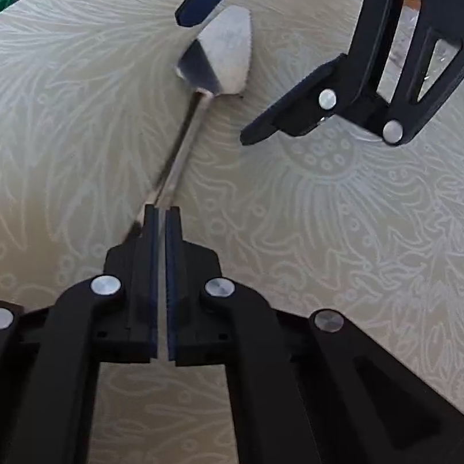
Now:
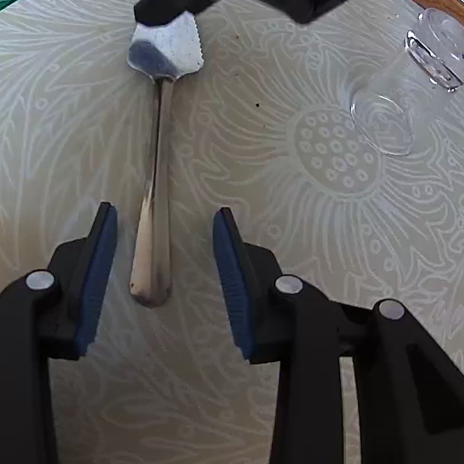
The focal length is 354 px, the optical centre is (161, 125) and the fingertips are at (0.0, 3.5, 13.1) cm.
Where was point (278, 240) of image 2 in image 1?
[263, 218]
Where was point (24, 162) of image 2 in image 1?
[28, 152]
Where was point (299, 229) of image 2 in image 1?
[282, 208]
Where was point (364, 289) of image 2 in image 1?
[344, 263]
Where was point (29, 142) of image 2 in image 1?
[32, 134]
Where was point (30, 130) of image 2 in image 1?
[33, 123]
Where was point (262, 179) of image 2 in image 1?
[246, 163]
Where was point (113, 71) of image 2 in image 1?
[109, 68]
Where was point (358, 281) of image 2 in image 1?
[338, 256]
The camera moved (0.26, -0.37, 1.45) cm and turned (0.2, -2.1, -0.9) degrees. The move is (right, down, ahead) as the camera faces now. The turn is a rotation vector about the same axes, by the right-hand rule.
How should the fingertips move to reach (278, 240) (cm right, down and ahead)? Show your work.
In image 1: (263, 218)
Lens distortion: too large to triangulate
Depth: about 12.5 cm
Right of the camera: about 4.5 cm
Down from the camera: about 4.4 cm
From the fingertips = (right, down, depth) - fingertips = (4.5, 4.4, 12.5) - (0.0, 3.5, 13.1) = (4.5, 0.9, -0.6) cm
If I closed now, would that point be between the fingertips? maybe
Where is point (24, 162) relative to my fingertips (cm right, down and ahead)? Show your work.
In image 1: (28, 152)
Lens distortion: small
With the camera's turn undone = (28, 152) rotated by (-0.2, 2.1, 0.9) degrees = (42, 151)
Shift in x = 42 - 24 = 18 px
Pixels from centre = 42 - 161 = -119 px
Depth = (focal length * move right - pixels from centre * move ahead) / shift = (354 * 0.26 - (-119) * 1.45) / 18 = (92.04 - (-172.55)) / 18 = 264.59 / 18 = 14.7 cm
Right of the camera: about -6.0 cm
Down from the camera: about 1.6 cm
From the fingertips = (right, down, depth) - fingertips = (-6.0, 1.6, 14.7) - (0.0, 3.5, 13.1) = (-6.0, -1.9, 1.6) cm
If I closed now, would that point be between the fingertips? no
